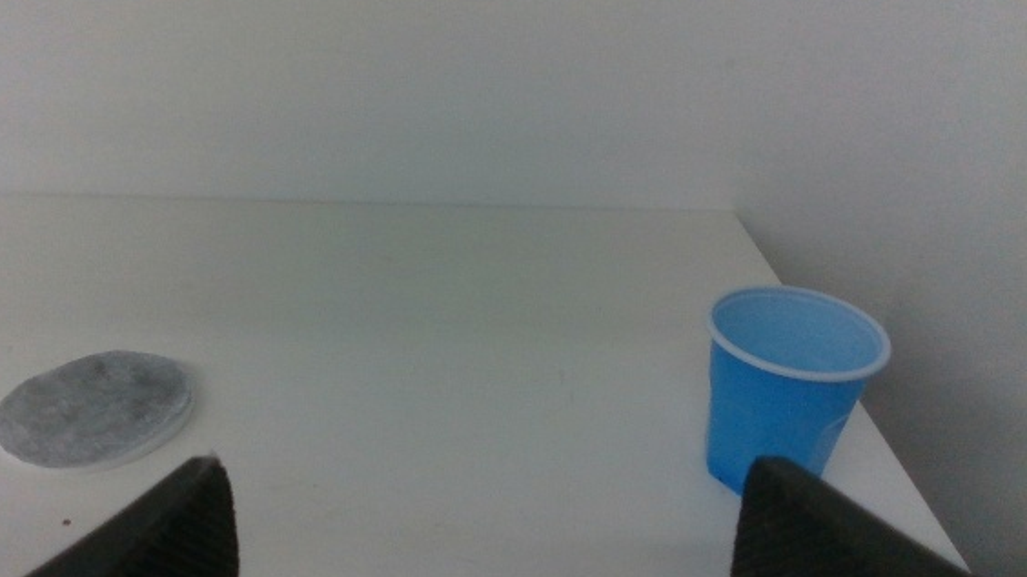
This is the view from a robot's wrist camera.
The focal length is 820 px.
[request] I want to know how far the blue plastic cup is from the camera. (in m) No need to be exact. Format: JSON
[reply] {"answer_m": 0.36}
